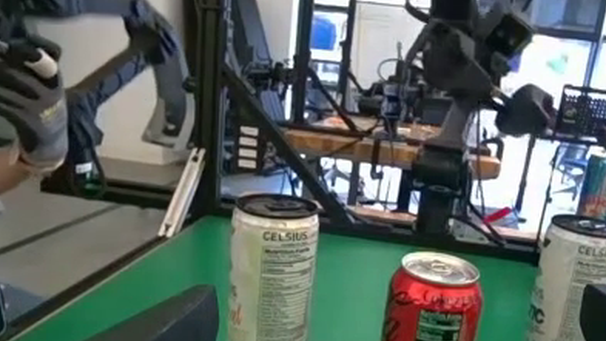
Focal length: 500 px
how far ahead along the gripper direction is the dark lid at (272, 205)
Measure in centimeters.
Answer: 22
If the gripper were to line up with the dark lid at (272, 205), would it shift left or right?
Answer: left
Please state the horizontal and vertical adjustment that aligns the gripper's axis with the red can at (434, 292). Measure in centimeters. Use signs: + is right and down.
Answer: [+3, +10]
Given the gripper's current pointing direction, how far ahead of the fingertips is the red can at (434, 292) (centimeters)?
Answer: 20
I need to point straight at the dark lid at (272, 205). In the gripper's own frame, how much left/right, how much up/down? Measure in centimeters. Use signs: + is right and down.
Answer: [-7, +5]
